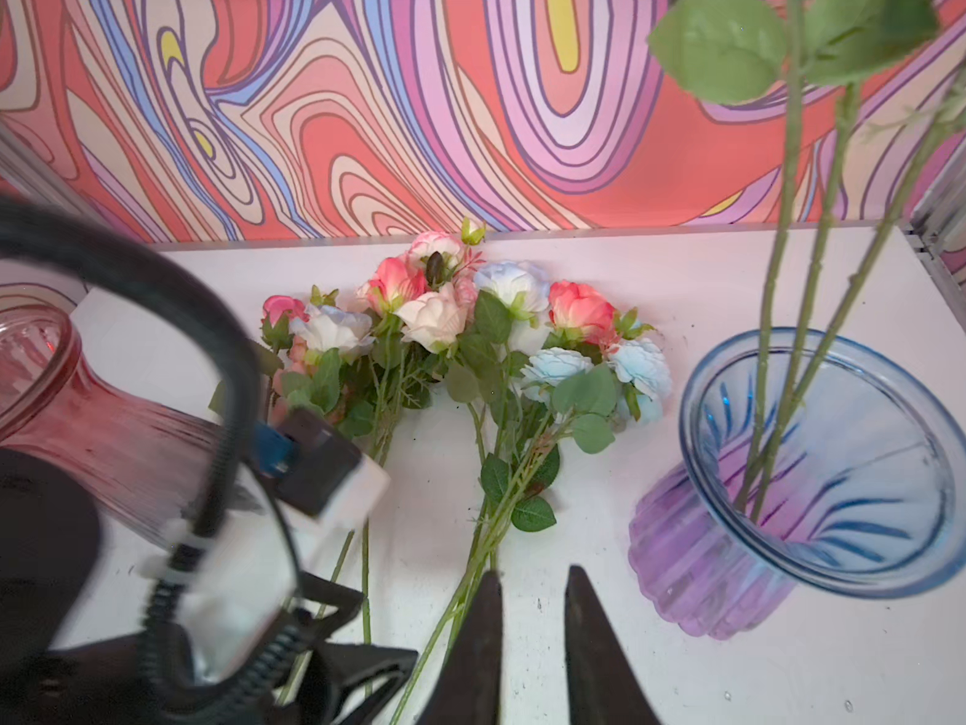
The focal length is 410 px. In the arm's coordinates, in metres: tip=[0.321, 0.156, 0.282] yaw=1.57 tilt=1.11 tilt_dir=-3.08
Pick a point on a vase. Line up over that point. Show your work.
Vase: pixel (694, 561)
Going straight down, the gripper lands at: (566, 653)
Error right in the picture ≈ 0.081 m
Error up in the picture ≈ 0.035 m
Picture right, in the arm's axes = (cos(yaw), sin(yaw)) = (cos(1.57), sin(1.57)) = (0.001, 1.000)
Picture up, in the arm's axes = (-sin(yaw), cos(yaw)) = (-1.000, 0.001)
Move = error right × picture right + error up × picture up = 0.081 × (0.001, 1.000) + 0.035 × (-1.000, 0.001) = (-0.035, 0.081) m
Target = tip + move = (0.321, 0.156) + (-0.035, 0.081) = (0.286, 0.237) m
Distance to move = √((-0.035)² + 0.081²) = 0.088 m
Lined up before moving (within 0.02 m)? 0.088 ≥ 0.02, so no
